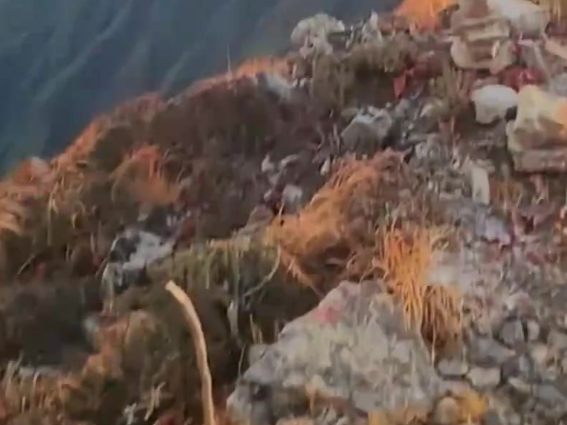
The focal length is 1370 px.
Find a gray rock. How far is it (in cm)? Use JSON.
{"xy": [344, 358], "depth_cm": 357.1}
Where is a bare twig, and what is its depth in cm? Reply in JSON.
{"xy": [198, 353], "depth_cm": 347.1}
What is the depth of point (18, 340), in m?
3.77
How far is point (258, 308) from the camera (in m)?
3.72
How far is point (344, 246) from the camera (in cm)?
385.8
